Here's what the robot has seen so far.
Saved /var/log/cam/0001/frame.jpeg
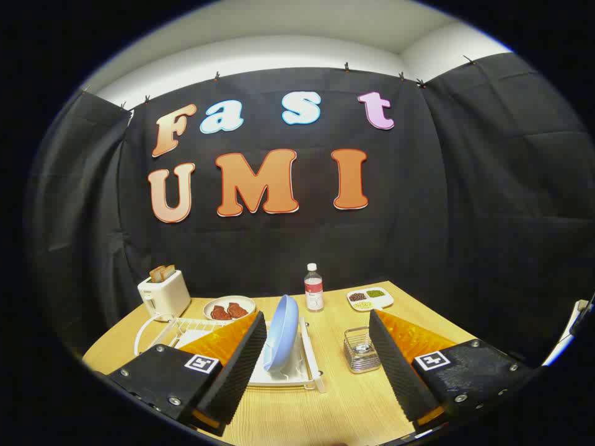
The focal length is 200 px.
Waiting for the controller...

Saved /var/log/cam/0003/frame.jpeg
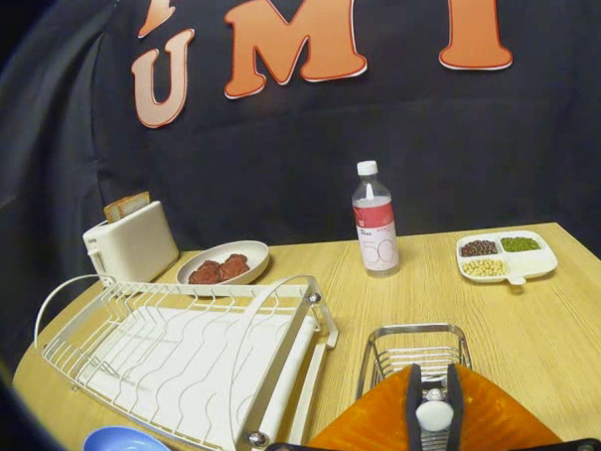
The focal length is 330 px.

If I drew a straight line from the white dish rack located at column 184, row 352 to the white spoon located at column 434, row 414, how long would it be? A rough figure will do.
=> Just about 38 cm.
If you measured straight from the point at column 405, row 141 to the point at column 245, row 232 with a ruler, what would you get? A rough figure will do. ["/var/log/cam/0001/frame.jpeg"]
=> Looks like 89 cm.
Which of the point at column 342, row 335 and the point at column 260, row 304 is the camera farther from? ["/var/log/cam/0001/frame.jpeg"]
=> The point at column 260, row 304, I'd say.
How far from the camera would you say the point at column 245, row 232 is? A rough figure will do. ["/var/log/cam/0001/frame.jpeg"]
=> Its depth is about 82 cm.
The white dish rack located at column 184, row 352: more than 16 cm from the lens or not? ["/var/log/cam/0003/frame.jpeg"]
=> yes
